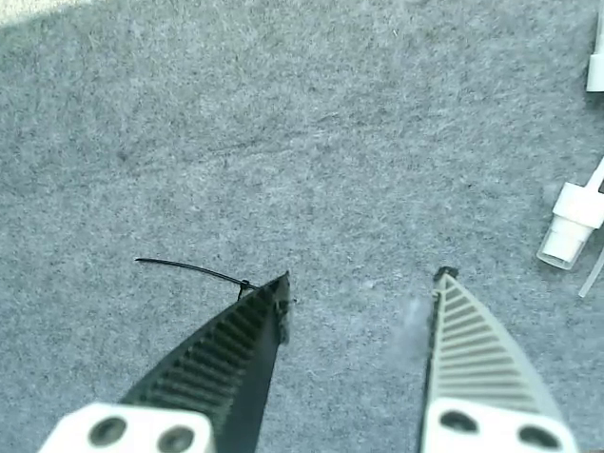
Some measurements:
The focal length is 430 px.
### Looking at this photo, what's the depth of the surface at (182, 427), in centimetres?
roughly 7.5 cm

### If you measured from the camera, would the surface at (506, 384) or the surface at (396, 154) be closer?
the surface at (506, 384)

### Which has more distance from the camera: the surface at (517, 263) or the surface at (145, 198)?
the surface at (145, 198)

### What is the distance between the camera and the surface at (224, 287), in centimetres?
roughly 27.5 cm

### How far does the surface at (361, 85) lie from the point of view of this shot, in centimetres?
roughly 23.1 cm

